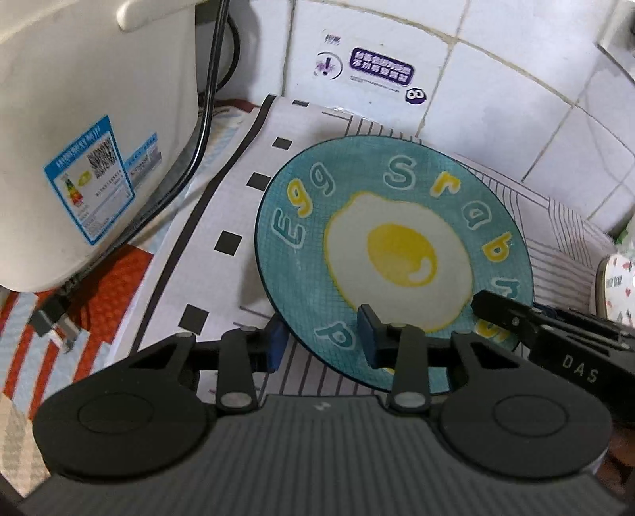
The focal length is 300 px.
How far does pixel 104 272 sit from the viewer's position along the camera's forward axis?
6.55 inches

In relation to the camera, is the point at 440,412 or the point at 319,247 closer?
the point at 440,412

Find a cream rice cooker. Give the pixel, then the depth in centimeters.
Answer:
(87,131), 10.3 centimeters

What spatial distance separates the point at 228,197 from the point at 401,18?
22.0 cm

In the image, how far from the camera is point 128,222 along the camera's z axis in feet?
0.548

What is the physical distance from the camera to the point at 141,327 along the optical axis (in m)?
0.150

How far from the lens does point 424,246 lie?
194 mm

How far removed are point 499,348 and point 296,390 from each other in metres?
0.111

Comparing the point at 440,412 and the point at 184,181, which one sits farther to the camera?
the point at 184,181

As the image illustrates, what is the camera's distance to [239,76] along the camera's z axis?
0.910 ft

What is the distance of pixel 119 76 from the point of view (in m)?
0.105

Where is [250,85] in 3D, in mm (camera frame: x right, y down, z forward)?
(-76, -175, 286)

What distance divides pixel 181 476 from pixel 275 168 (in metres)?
0.225

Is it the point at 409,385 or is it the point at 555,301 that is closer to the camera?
the point at 409,385

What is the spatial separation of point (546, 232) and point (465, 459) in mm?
314

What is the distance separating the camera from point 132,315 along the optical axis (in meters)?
0.153

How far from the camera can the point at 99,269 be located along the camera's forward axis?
16.6 cm

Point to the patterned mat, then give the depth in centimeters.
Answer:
(222, 198), 20.9 centimeters

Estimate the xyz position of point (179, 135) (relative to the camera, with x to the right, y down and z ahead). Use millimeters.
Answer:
(-105, -82, 193)

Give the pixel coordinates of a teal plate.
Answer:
(397,254)
